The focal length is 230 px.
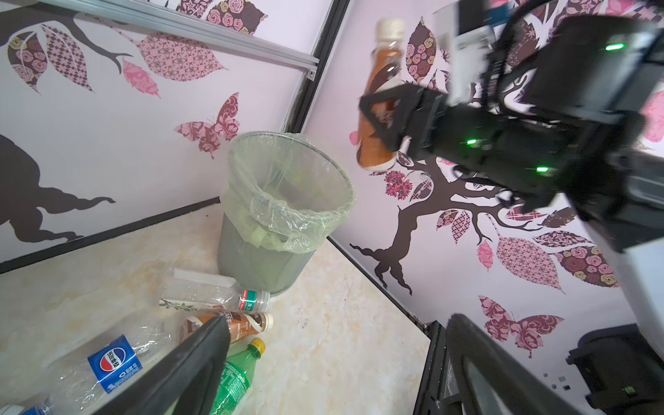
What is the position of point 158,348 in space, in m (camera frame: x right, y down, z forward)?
(-0.308, 0.246, 0.403)

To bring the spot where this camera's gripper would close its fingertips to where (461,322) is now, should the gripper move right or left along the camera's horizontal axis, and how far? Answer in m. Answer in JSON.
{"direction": "right", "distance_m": 0.048}

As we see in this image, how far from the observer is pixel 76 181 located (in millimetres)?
440

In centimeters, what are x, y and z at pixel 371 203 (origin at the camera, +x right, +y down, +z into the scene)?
(11.7, 1.9, 75.4)

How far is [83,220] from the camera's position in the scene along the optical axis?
478mm

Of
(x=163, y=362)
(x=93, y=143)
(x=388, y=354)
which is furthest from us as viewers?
(x=388, y=354)

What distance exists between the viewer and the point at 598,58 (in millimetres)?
159

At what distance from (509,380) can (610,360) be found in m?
0.391

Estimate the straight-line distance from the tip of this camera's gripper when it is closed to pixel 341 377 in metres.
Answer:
0.512

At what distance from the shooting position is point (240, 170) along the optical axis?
0.387 meters

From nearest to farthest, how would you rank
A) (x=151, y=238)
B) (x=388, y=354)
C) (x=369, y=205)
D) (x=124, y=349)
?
(x=124, y=349) < (x=151, y=238) < (x=388, y=354) < (x=369, y=205)

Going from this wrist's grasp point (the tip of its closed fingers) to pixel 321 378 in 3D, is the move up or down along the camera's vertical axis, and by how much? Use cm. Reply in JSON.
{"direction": "down", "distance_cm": 30.1}

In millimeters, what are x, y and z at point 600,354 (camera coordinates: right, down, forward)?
(337, 188, 295)

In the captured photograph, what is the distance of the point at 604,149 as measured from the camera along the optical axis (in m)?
0.181

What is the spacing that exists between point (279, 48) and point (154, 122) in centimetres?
32.4

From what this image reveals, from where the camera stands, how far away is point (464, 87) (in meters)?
0.240

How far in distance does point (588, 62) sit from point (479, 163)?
0.093 m

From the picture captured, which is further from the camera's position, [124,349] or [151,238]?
[151,238]

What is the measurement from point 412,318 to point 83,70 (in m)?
0.908

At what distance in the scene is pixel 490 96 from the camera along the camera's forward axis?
0.730 ft

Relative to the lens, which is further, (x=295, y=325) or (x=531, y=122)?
(x=295, y=325)

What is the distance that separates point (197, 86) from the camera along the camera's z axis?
51.2 cm

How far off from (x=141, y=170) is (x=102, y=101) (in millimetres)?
161

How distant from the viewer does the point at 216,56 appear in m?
0.500

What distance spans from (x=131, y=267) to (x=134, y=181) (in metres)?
0.180

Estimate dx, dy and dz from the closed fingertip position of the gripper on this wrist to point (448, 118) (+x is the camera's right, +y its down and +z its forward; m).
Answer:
(0.115, -0.126, 0.141)

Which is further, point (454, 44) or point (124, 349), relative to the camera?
point (124, 349)
